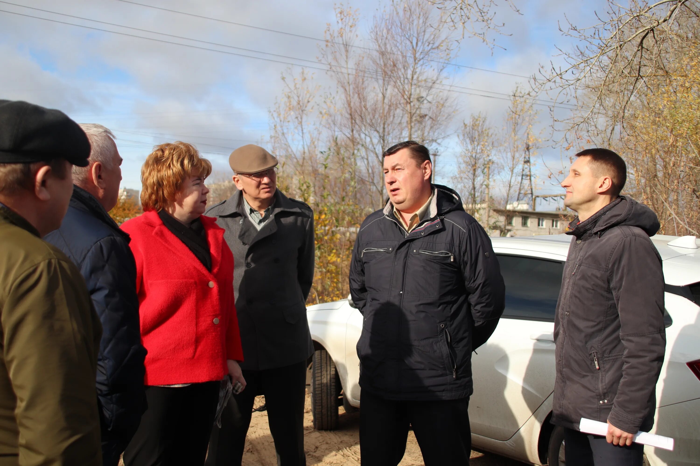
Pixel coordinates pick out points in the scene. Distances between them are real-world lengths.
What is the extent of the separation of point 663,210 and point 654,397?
7.56 m

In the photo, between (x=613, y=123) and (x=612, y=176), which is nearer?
(x=612, y=176)

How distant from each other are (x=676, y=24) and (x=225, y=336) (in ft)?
24.6

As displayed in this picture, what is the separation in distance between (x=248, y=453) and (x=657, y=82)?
6350mm

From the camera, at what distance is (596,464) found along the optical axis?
2250mm

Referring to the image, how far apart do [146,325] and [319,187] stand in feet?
25.4

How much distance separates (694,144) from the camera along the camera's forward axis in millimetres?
6906

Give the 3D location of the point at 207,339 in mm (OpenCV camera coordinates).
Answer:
(-670, 502, 2334)

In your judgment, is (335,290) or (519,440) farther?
(335,290)

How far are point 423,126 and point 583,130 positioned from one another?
885 cm

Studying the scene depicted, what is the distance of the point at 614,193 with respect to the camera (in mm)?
2453

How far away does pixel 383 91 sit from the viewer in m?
14.1

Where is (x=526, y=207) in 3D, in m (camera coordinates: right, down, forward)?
(8.55, -1.26, 24.06)

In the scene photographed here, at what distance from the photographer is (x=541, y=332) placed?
3160 mm

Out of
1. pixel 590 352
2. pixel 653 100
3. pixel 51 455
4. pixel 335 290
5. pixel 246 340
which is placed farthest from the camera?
pixel 335 290

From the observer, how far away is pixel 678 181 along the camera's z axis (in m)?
7.86

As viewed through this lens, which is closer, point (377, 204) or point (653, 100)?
point (653, 100)

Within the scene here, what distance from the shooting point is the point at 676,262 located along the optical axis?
3.01 meters

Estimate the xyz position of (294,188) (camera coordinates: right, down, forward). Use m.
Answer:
(-1.02, -0.82, 9.16)

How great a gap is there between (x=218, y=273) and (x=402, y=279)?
923mm

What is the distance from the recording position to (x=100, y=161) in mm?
2020

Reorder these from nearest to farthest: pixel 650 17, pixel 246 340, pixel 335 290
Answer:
pixel 246 340
pixel 650 17
pixel 335 290

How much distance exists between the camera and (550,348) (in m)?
3.09
